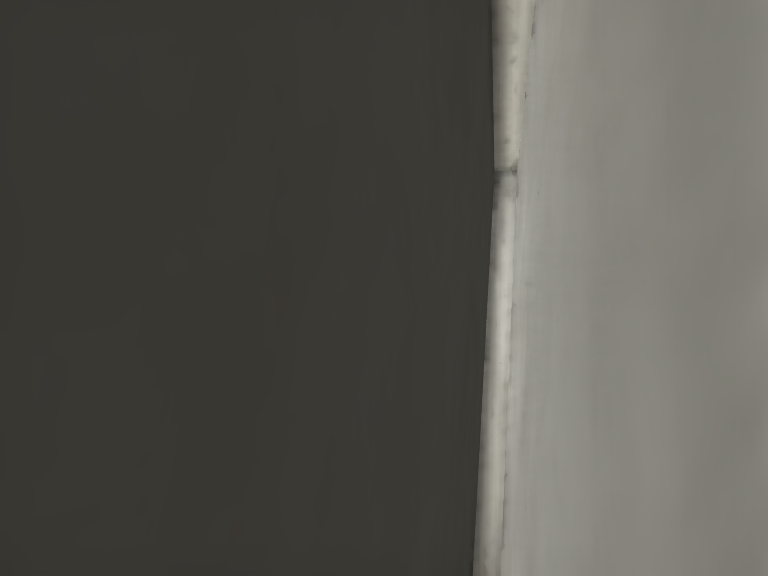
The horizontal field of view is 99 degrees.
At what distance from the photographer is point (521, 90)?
158.9cm

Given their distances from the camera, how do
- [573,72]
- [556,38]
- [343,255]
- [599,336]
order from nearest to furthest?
[343,255] → [599,336] → [573,72] → [556,38]

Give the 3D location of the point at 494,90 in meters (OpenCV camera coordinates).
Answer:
(0.545, -0.975, 1.607)

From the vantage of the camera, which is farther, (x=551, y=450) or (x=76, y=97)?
(x=551, y=450)

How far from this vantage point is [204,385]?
9.6 cm

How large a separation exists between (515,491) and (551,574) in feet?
2.358

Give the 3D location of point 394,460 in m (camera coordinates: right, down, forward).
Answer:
(0.009, 0.151, 0.285)

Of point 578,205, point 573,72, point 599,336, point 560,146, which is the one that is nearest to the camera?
point 599,336

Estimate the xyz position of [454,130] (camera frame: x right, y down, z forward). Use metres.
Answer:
(0.112, -0.251, 0.518)

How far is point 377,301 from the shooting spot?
0.228 metres

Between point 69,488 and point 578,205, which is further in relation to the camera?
point 578,205

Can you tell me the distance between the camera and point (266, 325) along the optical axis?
12.0cm

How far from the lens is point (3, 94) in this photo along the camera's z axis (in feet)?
0.182

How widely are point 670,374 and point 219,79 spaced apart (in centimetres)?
20.1

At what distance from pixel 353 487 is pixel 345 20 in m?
0.264

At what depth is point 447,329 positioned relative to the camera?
0.543 metres

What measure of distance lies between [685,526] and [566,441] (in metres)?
0.229

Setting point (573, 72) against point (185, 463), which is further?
point (573, 72)

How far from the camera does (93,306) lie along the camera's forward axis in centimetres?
6.9

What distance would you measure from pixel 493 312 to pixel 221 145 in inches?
86.40

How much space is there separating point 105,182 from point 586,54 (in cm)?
41.8

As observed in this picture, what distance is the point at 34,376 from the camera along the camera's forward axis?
0.199 ft

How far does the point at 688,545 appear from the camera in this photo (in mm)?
120
